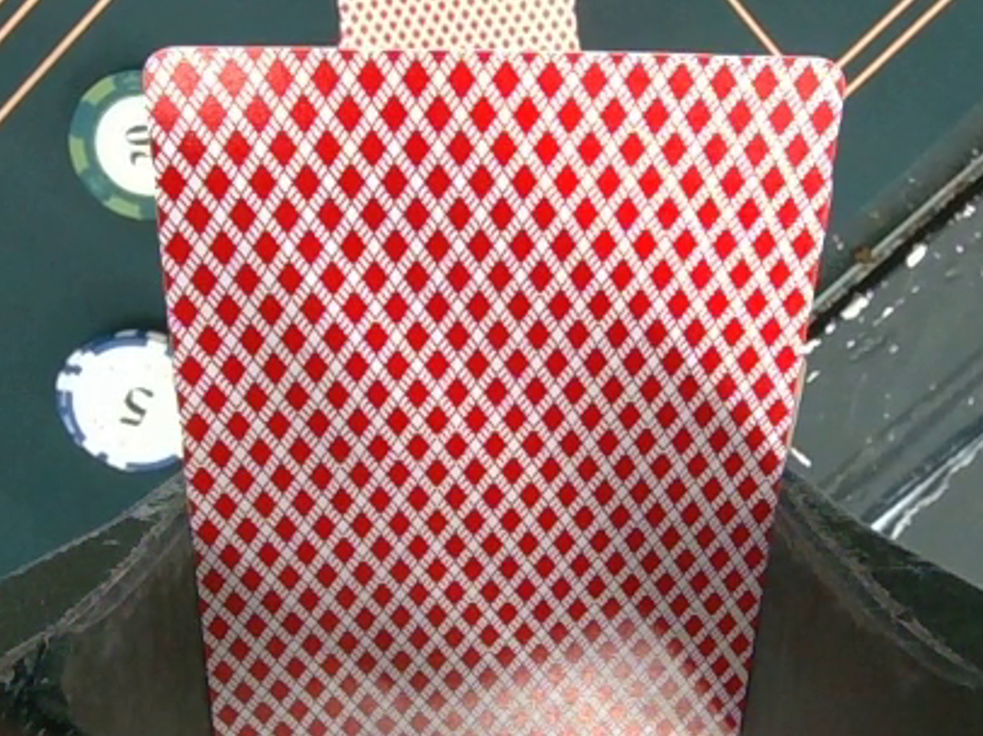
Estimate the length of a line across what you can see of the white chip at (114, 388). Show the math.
Physical size ≈ 3.9 cm
Opposite edges: (108, 337), (125, 469)
Size in pixels = √((125 - 108)² + (469 - 337)²) = 133 px
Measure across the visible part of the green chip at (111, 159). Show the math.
Physical size ≈ 3.7 cm
Opposite edges: (101, 78), (119, 217)
Size in pixels = √((119 - 101)² + (217 - 78)²) = 140 px
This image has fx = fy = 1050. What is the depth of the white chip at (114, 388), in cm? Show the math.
Distance from the camera = focal length × physical size / size in pixels = 1050 × 3.9 / 133 = 30.8 cm
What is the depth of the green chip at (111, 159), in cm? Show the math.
Distance from the camera = focal length × physical size / size in pixels = 1050 × 3.7 / 140 = 27.8 cm
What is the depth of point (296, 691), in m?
0.116
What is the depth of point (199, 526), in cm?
10.7
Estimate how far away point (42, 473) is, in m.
0.313
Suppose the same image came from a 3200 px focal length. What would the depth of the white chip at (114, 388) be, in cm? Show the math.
Distance from the camera = focal length × physical size / size in pixels = 3200 × 3.9 / 133 = 93.8 cm
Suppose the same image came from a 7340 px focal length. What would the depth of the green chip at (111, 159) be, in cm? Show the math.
Distance from the camera = focal length × physical size / size in pixels = 7340 × 3.7 / 140 = 194.0 cm
